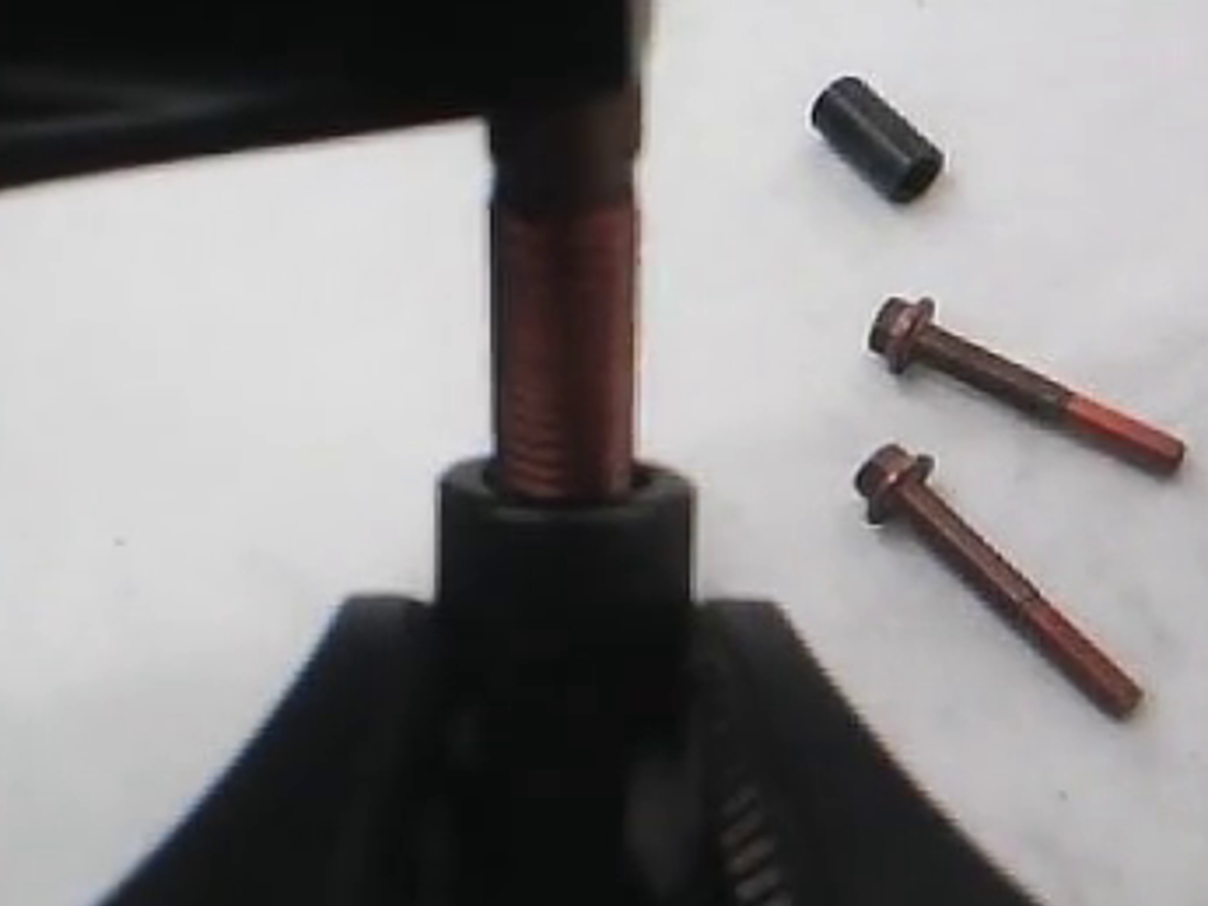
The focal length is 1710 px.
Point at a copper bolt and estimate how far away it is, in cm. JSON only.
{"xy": [891, 480], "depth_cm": 38.2}
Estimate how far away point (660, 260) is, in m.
0.448
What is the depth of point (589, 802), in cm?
10.7
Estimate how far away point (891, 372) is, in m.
0.414
